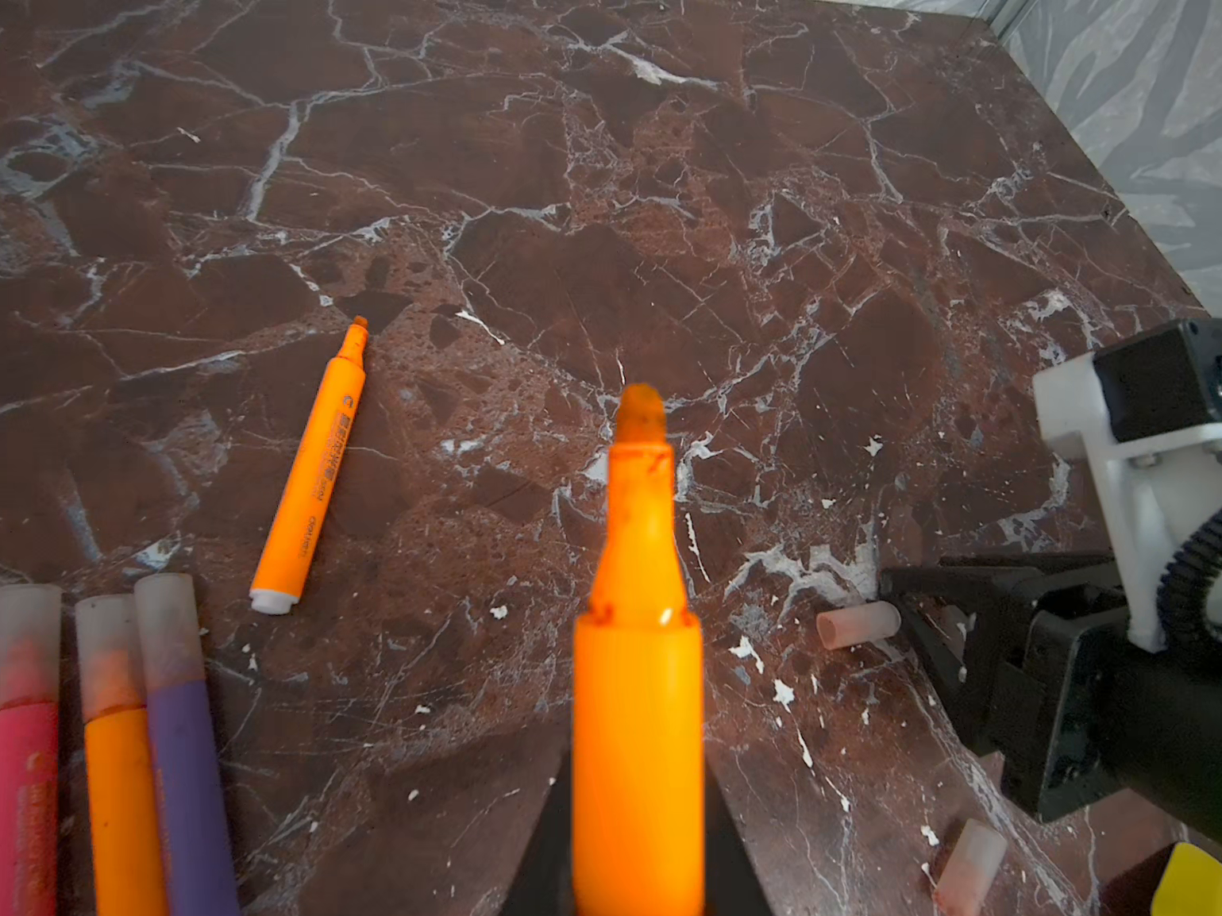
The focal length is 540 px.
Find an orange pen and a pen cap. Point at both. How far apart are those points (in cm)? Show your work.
Orange pen: at (639, 748), depth ≈ 5.9 cm
Pen cap: at (25, 606), depth ≈ 17.1 cm
Gap across the image ≈ 19.7 cm
Depth gap = 17.1 - 5.9 = 11.2 cm
Total distance = √(gap across the image² + depth gap²) = √(19.7² + 11.2²) = 22.7 cm
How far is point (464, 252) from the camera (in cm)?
28.1
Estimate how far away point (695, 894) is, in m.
0.062
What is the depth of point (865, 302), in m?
0.347
